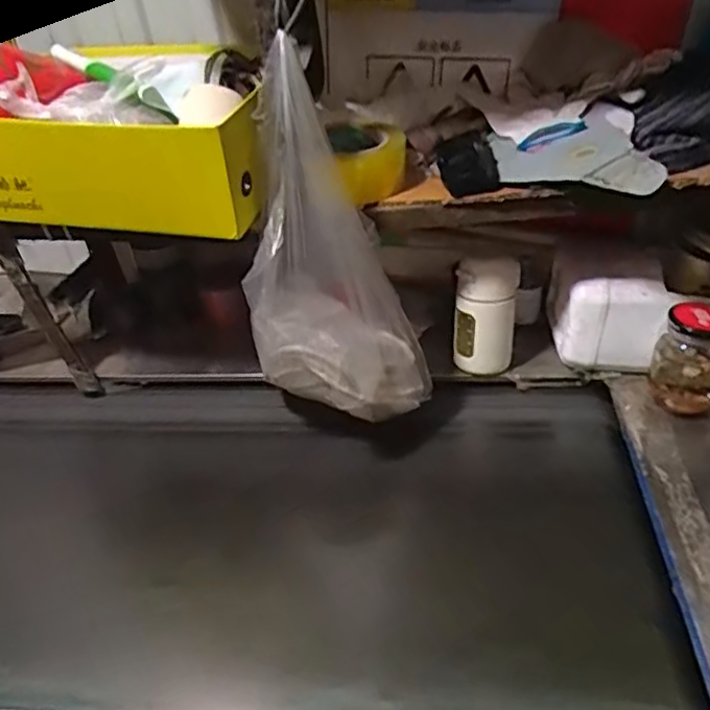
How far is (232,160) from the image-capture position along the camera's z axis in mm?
718

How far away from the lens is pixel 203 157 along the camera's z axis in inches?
30.19

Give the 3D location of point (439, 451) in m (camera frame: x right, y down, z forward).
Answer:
(0.103, 0.118, 0.832)

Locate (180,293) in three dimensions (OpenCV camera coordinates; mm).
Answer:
(-280, -98, 1087)

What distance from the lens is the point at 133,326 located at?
1.108 m

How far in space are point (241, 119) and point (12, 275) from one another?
0.372 m

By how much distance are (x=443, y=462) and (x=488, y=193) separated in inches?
12.60

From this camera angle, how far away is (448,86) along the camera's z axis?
0.925 meters

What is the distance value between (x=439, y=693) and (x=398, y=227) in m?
0.488

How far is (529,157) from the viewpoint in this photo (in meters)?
0.774

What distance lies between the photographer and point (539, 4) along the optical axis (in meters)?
0.861

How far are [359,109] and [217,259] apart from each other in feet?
1.106

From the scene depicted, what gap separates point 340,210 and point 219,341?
0.471m

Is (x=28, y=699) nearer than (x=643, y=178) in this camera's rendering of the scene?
Yes

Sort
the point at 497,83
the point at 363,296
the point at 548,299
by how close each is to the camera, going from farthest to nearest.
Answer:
the point at 548,299, the point at 497,83, the point at 363,296

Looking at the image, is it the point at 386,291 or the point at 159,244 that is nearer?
the point at 386,291

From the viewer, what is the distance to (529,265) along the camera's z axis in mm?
992

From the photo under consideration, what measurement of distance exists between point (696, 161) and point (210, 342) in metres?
0.771

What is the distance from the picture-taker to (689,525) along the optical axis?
670 millimetres

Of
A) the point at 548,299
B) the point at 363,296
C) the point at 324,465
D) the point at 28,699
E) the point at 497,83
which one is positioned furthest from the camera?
the point at 548,299

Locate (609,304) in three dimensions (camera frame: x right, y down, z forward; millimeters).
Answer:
(314, -62, 838)

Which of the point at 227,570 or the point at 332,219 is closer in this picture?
the point at 332,219

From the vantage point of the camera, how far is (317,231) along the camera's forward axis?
2.439 ft
